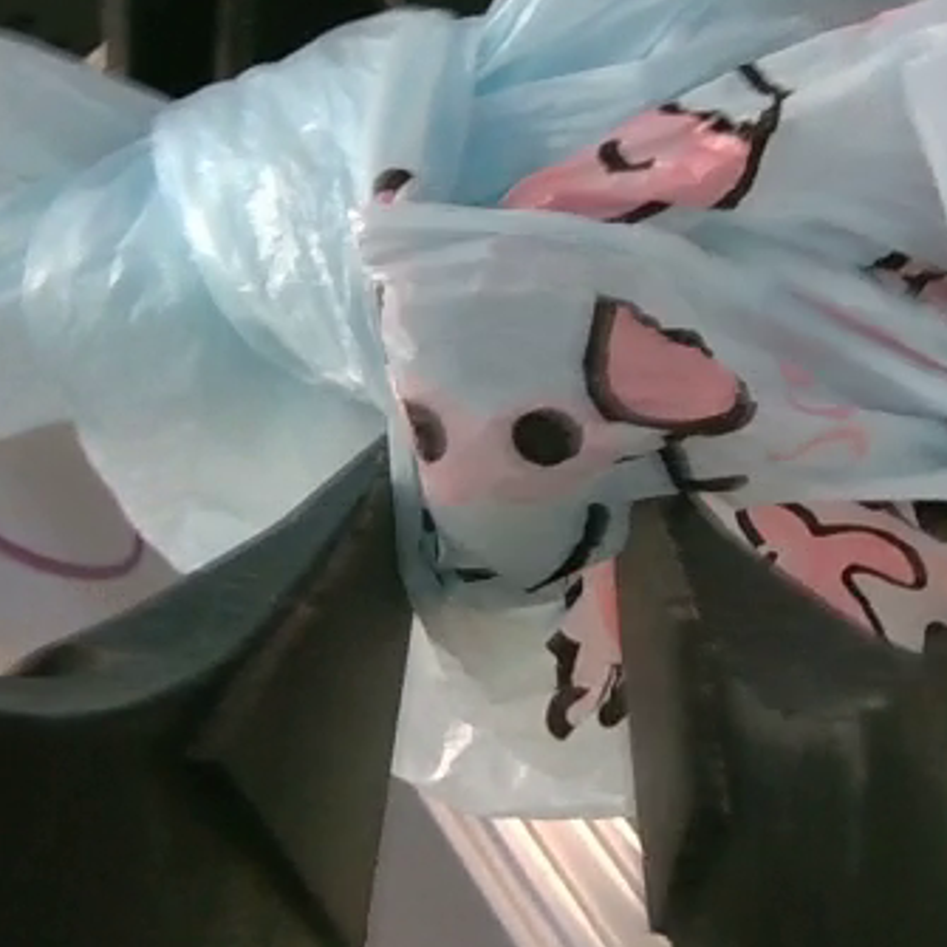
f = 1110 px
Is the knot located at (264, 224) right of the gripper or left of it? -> left
